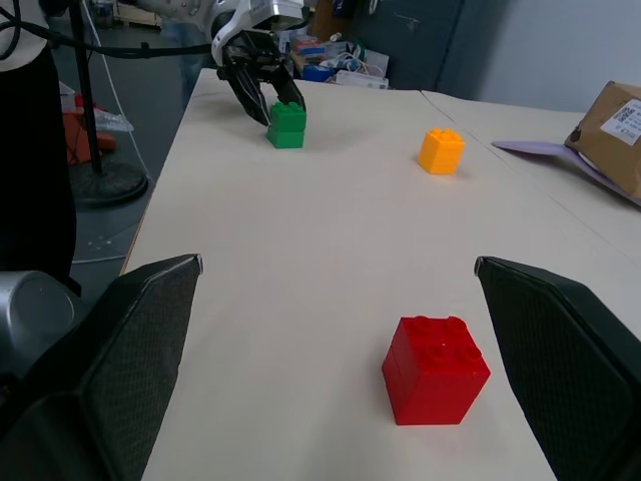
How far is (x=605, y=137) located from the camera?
444mm

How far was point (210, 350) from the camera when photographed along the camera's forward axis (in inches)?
7.60

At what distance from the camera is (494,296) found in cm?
9.3

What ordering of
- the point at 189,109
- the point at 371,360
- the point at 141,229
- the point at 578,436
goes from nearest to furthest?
the point at 578,436, the point at 371,360, the point at 141,229, the point at 189,109

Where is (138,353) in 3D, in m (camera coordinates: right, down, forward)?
(-0.030, 0.019, 0.066)

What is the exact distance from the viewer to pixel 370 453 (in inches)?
6.34

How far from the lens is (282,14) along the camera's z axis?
14.75 inches

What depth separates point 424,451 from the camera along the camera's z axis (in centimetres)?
16.5

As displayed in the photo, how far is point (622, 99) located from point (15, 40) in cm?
62.1

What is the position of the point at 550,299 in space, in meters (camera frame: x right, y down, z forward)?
(0.042, 0.011, 0.072)

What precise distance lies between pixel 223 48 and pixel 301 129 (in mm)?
115

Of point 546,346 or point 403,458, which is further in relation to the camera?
point 403,458

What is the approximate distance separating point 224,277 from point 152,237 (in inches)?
2.50

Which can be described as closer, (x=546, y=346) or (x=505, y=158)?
(x=546, y=346)

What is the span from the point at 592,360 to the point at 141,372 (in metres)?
0.073

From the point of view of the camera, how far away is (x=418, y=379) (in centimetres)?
15.7

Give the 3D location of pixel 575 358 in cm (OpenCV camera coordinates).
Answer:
(4.2, 1.9, 6.4)

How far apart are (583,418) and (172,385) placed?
7.4 centimetres

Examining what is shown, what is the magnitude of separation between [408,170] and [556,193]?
6.41 inches

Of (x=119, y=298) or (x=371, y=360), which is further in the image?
(x=371, y=360)

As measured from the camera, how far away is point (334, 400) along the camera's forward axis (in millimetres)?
180

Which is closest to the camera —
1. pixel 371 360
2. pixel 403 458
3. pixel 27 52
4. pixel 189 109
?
pixel 403 458

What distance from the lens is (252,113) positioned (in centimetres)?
41.8
